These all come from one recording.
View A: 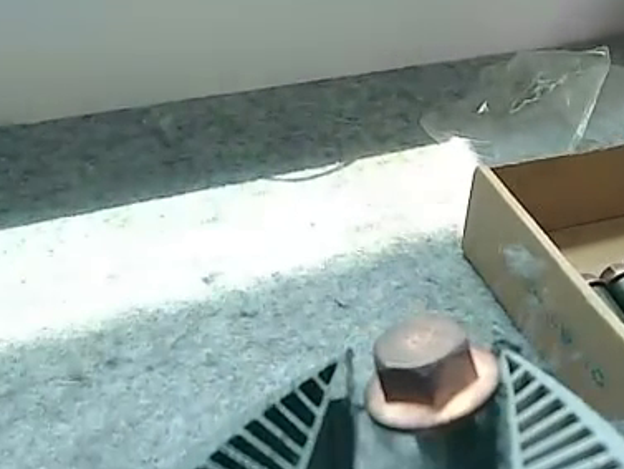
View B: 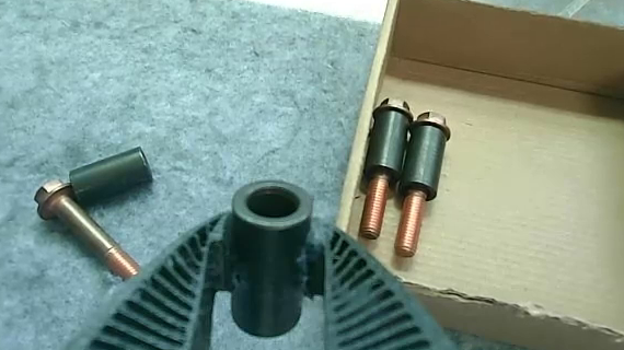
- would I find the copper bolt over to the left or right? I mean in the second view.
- Left.
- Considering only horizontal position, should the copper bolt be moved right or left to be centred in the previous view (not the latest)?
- Left.
